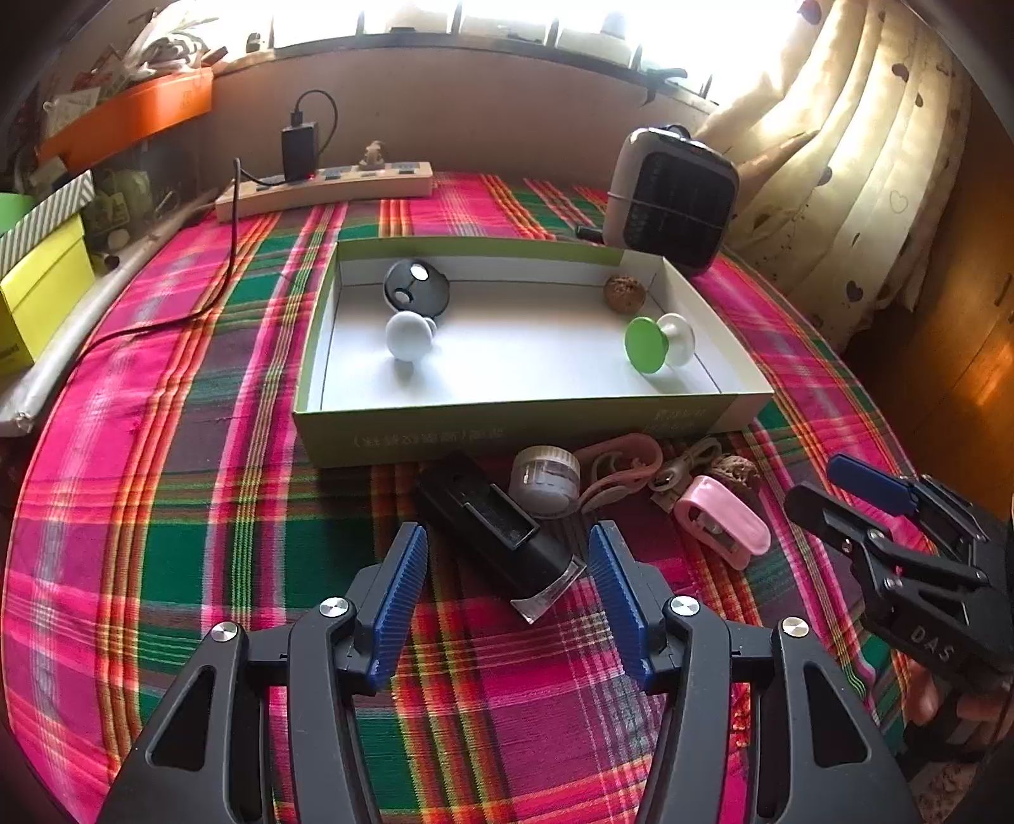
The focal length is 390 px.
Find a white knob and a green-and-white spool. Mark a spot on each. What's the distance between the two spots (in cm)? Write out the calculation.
White knob: at (409, 336), depth ≈ 18.1 cm
Green-and-white spool: at (656, 343), depth ≈ 20.5 cm
Offset across the image ≈ 13.1 cm
Depth offset = 20.5 - 18.1 = 2.4 cm
Distance = √(offset across the image² + depth offset²) = √(13.1² + 2.4²) = 13.3 cm
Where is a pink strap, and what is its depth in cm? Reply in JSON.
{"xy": [618, 466], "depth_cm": 16.0}
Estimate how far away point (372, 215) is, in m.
0.31
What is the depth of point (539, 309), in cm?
24.3
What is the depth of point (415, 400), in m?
0.18
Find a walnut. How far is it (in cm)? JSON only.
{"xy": [625, 293], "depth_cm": 24.4}
